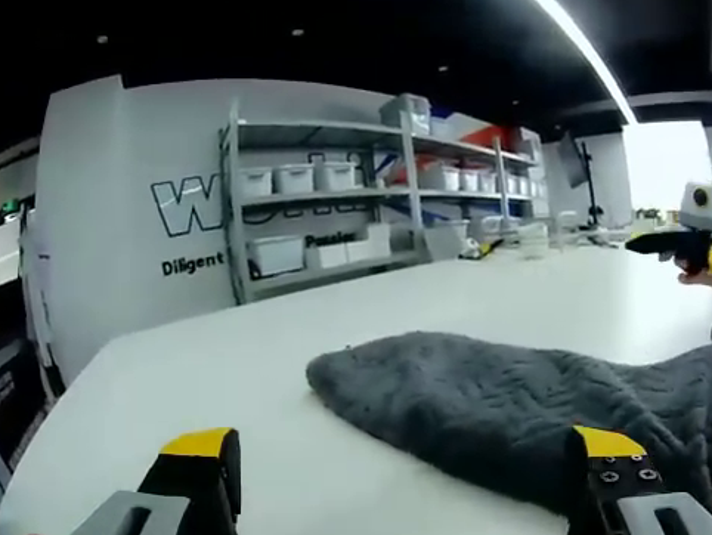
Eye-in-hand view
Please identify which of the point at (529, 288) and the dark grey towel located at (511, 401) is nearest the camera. the dark grey towel located at (511, 401)
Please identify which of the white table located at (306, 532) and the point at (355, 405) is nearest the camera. the white table located at (306, 532)
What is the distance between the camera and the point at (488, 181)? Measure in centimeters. Roughly 339.3 cm.
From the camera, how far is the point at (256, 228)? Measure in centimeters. Roughly 257.8 cm from the viewpoint.
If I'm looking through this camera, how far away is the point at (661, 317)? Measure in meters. The depth is 0.291 m.
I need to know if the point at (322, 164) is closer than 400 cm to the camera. Yes.
